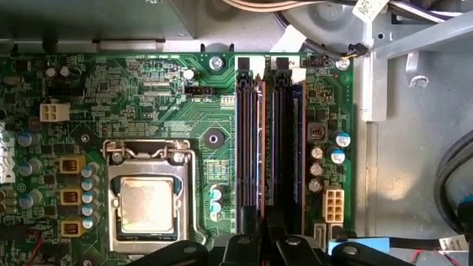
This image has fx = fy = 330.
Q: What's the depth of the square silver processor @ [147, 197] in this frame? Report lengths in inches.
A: 7.5 in
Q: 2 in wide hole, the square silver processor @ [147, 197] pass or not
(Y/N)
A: Y
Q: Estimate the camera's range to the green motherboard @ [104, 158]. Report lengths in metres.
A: 0.192 m
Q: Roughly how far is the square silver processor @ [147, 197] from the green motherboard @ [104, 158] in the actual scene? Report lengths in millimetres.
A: 34 mm
